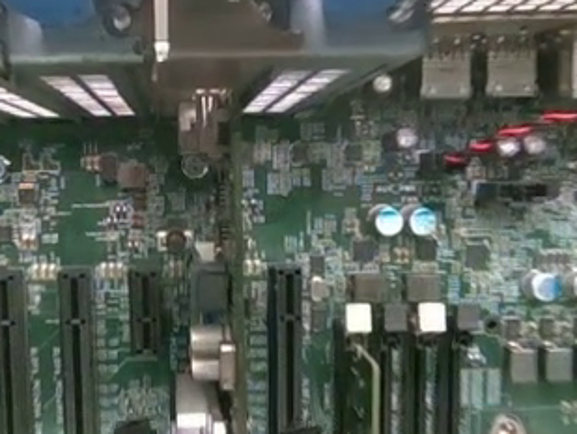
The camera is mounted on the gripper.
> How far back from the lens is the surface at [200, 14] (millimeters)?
105
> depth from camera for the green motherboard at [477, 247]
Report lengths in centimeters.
23
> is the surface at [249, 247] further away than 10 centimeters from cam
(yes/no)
Yes.
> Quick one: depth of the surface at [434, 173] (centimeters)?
22
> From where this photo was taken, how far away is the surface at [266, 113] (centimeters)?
21
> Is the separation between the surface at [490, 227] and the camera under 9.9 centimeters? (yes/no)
No.
